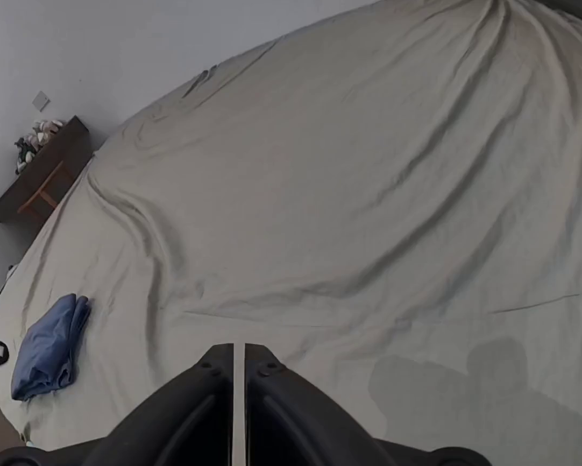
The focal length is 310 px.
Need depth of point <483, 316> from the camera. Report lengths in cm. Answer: 23.1
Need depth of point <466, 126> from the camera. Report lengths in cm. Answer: 37.6
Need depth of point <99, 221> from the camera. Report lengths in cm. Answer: 72.0
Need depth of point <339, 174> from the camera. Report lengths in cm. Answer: 43.2
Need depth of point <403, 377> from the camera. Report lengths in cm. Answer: 23.3
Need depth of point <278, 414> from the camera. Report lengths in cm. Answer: 7.2
